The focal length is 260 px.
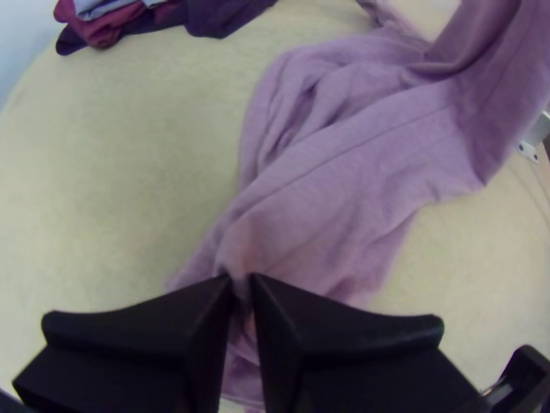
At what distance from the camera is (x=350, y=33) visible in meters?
0.236

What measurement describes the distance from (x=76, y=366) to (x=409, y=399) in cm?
5.7

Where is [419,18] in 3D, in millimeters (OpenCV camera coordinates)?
(231, -281, 279)

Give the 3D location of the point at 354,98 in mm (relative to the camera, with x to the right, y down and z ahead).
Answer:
(62, -82, 184)

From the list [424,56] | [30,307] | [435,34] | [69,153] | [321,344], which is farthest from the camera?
[435,34]

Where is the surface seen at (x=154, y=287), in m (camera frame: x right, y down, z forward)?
(-0.068, 0.047, 0.136)

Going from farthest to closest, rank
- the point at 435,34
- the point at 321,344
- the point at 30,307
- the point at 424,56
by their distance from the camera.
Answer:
the point at 435,34 > the point at 424,56 > the point at 30,307 > the point at 321,344

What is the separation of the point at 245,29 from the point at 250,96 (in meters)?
0.106

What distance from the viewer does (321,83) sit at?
0.601 ft

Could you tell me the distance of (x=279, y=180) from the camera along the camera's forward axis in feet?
0.455

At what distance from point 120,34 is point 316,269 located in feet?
1.027

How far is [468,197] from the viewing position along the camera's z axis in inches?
6.71

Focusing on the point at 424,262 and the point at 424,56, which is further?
the point at 424,56

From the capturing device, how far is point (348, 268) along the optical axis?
0.141m

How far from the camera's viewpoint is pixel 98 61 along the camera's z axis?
0.211m

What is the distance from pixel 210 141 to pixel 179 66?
97mm

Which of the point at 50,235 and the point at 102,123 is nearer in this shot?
the point at 50,235

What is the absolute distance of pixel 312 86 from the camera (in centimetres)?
18.7

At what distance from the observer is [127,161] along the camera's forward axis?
0.165 m

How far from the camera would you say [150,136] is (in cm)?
17.3

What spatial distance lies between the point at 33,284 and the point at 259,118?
0.209m

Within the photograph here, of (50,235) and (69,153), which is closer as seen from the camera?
(50,235)

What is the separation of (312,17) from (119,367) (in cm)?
33.1
